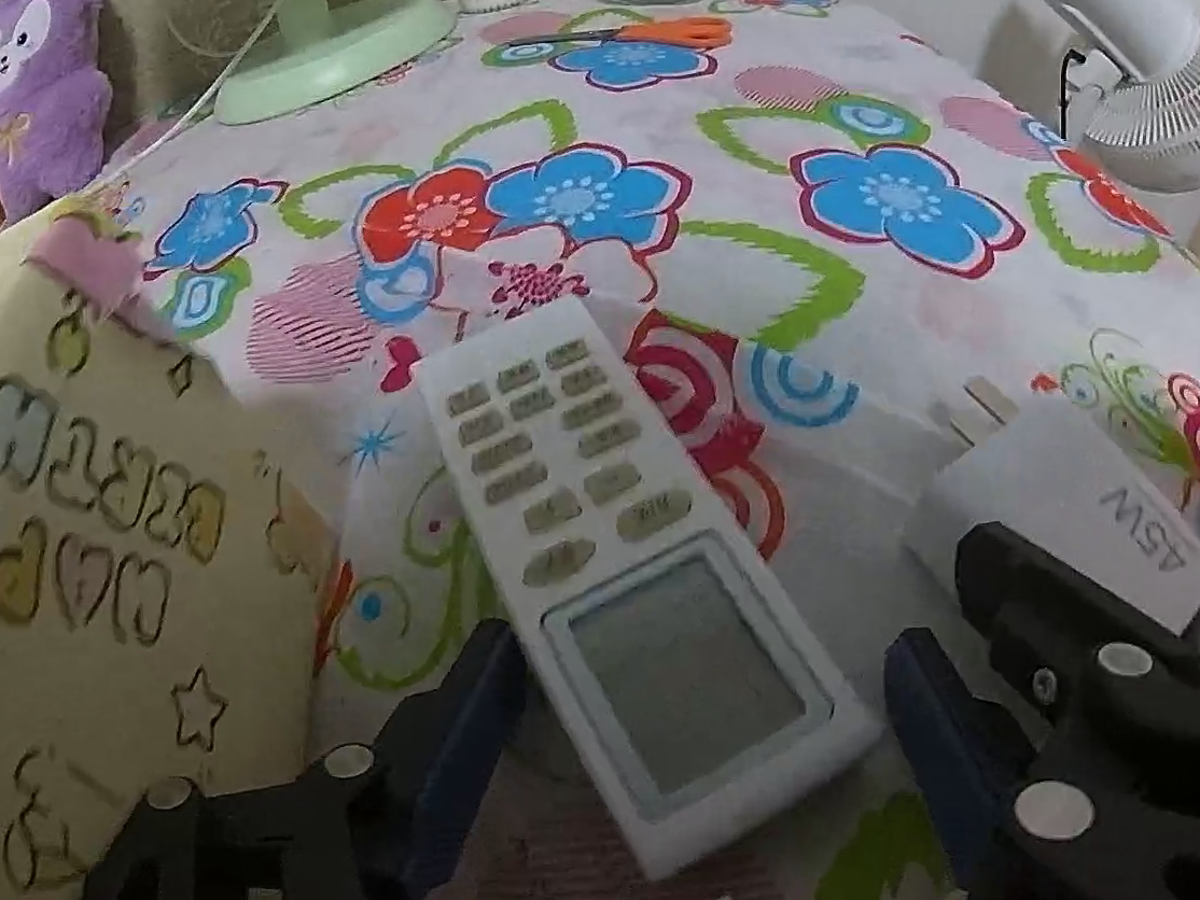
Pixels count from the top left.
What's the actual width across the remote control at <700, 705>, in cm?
4.2 centimetres
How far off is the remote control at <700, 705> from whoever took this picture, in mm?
97 millimetres
